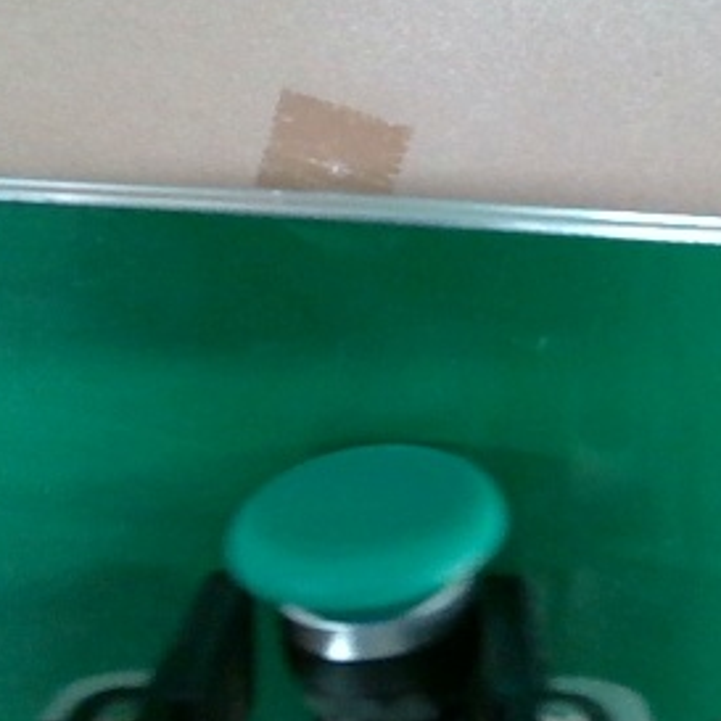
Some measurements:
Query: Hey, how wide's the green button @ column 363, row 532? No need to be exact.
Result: approx. 4 cm
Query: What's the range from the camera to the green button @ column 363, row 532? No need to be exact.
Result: approx. 14 cm
